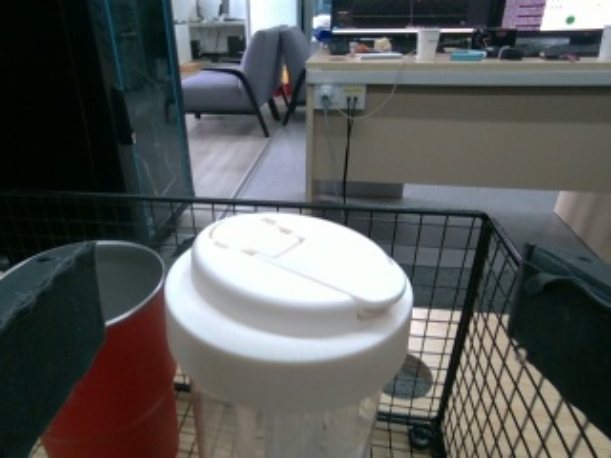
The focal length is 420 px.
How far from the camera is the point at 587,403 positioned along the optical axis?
7.5cm

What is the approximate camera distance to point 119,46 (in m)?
1.250

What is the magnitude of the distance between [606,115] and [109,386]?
1.662m

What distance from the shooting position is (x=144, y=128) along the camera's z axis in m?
1.468

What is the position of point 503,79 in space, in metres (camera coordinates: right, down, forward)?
(0.617, -0.472, 1.355)

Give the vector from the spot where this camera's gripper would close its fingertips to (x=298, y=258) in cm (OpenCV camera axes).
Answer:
(-0.1, 0.3, 2.1)

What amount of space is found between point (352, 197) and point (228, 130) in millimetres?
1613

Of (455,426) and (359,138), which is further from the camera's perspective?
(359,138)

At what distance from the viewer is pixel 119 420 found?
0.619 feet

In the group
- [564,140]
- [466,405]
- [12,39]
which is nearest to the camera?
[466,405]

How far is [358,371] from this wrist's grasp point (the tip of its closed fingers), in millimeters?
37

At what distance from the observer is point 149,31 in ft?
4.738

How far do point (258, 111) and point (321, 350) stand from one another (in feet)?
10.301

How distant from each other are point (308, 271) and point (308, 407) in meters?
0.038

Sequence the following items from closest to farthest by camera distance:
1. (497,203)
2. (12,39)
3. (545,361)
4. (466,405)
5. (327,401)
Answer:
(545,361) < (327,401) < (466,405) < (12,39) < (497,203)

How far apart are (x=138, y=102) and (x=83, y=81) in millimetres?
253

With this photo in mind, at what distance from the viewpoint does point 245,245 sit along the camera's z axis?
0.140 metres

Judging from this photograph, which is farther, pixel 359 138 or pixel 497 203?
pixel 497 203

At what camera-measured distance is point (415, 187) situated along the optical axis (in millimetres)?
2379

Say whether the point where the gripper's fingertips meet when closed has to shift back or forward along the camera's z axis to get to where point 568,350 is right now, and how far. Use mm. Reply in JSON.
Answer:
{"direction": "back", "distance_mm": 35}

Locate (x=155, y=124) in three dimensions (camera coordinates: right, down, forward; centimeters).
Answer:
(-58.2, -40.3, 156.2)

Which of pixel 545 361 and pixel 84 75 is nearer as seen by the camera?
pixel 545 361

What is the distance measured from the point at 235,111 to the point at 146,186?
1721 millimetres

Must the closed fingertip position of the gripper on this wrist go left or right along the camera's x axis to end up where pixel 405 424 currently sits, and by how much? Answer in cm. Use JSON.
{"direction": "right", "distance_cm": 6.9}

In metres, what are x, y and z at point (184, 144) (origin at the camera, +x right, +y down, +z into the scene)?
(-0.558, -0.390, 1.862)

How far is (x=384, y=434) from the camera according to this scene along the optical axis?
284mm

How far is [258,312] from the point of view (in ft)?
0.383
